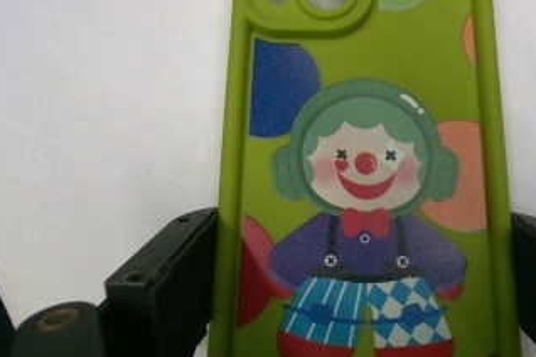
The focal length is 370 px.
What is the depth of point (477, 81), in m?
0.089
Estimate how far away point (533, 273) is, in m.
0.075
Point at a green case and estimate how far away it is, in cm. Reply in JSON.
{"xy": [366, 317], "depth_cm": 7.9}
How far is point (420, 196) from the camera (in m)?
0.084
